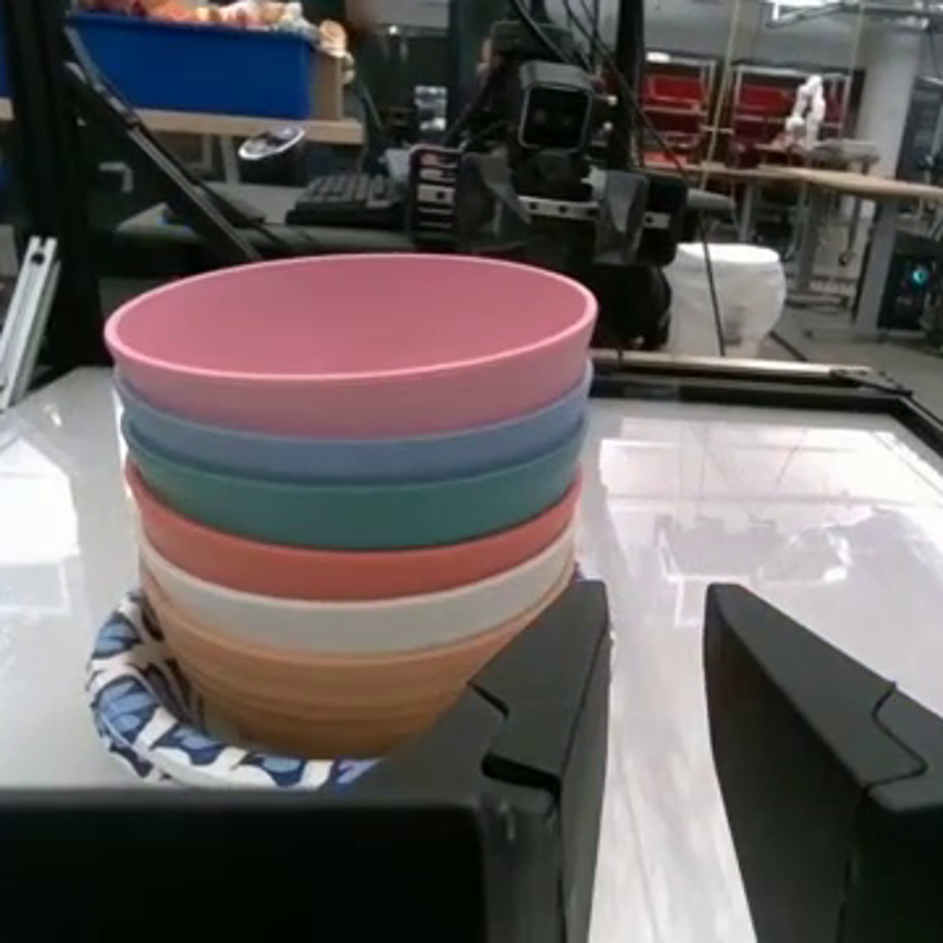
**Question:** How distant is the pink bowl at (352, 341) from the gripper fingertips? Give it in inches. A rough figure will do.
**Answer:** 10 inches.

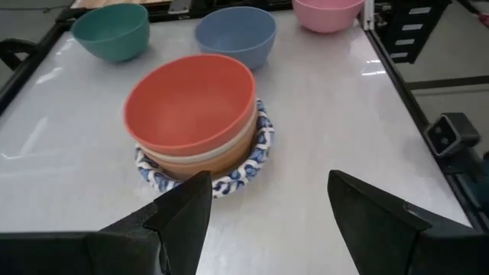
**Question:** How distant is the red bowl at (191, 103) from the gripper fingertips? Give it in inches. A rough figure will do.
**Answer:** 11 inches.

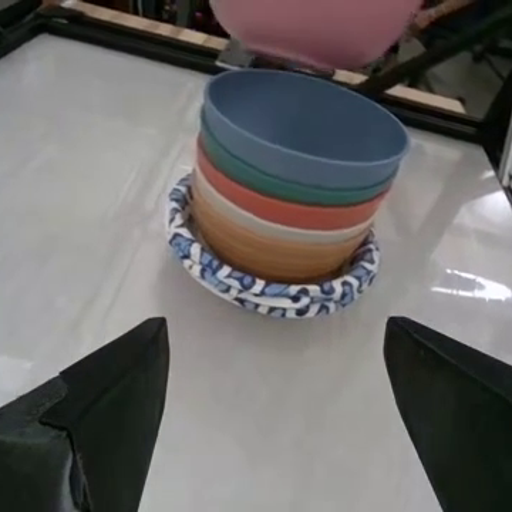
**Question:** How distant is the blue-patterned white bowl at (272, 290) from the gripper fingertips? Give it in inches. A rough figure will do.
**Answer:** 9 inches.

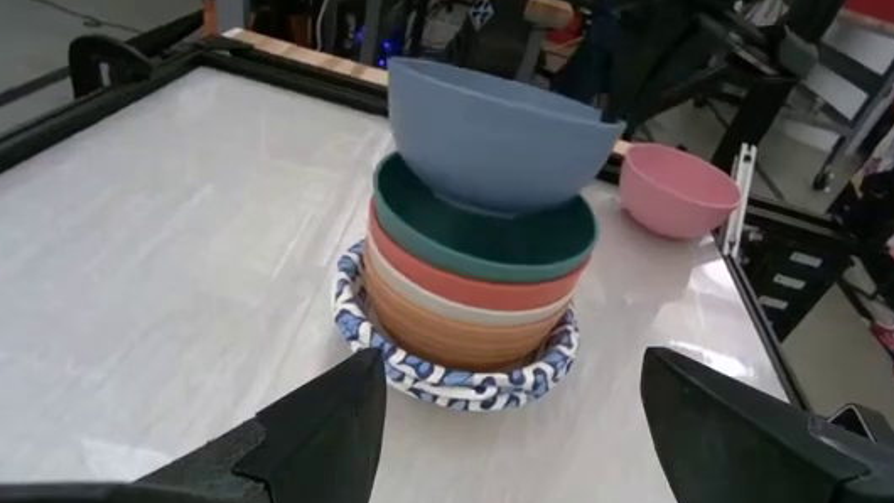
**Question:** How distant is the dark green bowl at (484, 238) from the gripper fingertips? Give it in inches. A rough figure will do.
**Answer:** 9 inches.

